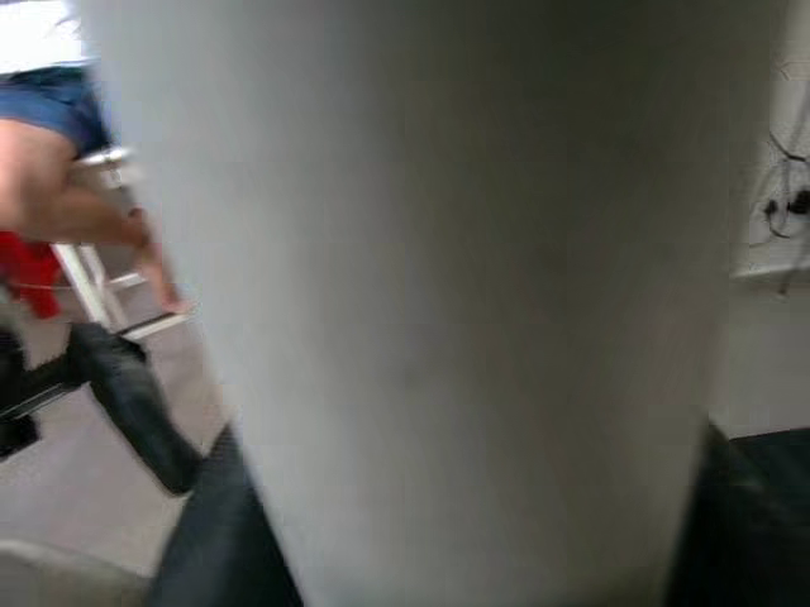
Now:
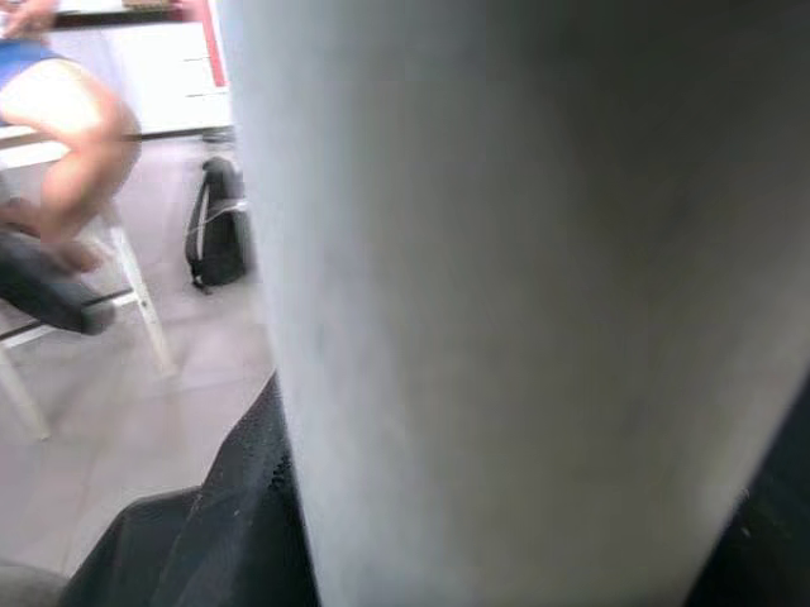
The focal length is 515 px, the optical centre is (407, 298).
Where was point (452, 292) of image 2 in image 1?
out of view
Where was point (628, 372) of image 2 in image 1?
out of view
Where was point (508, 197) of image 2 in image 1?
out of view
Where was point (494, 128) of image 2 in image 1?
out of view
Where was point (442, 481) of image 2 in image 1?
out of view
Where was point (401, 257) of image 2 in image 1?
out of view
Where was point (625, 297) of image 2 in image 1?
out of view
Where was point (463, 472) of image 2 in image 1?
out of view
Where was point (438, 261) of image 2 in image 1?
out of view
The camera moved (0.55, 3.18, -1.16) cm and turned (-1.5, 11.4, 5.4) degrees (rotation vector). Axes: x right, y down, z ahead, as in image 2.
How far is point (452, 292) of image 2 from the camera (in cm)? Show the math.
Match in image 1: out of view, so can't triangulate
Estimated depth ≈ 5.0 cm
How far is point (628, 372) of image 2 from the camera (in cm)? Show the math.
Match in image 1: out of view, so can't triangulate
Estimated depth ≈ 5.0 cm
